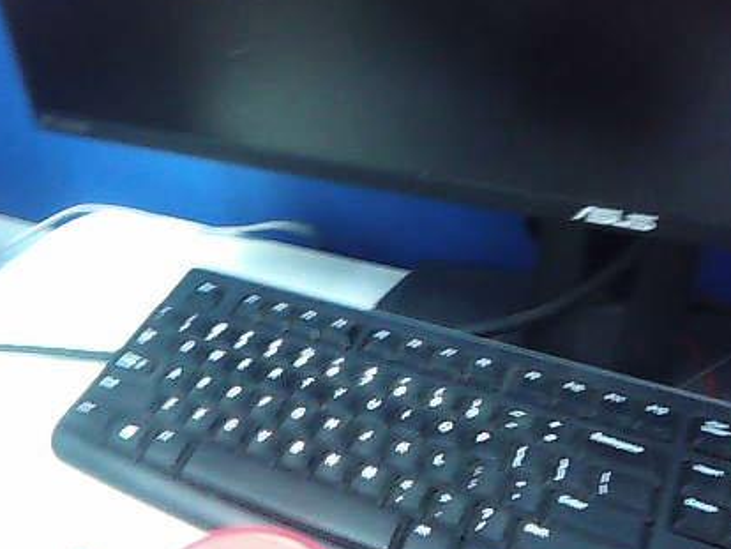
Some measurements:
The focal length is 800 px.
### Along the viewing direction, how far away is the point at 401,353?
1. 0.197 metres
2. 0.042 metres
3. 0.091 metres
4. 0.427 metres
4

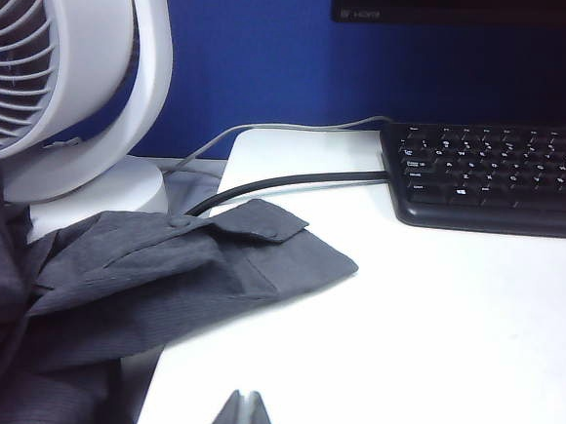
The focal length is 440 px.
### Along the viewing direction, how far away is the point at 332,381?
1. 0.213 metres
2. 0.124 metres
1

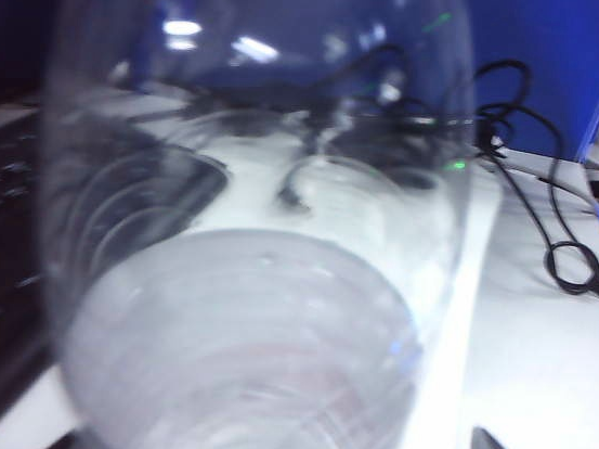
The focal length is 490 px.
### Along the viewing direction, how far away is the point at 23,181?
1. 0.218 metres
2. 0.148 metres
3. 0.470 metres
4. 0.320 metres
4

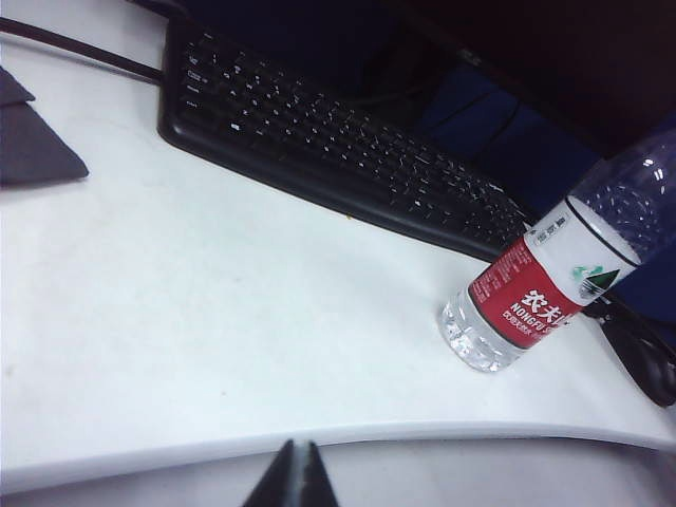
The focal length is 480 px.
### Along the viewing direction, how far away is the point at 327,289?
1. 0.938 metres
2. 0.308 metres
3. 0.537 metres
2

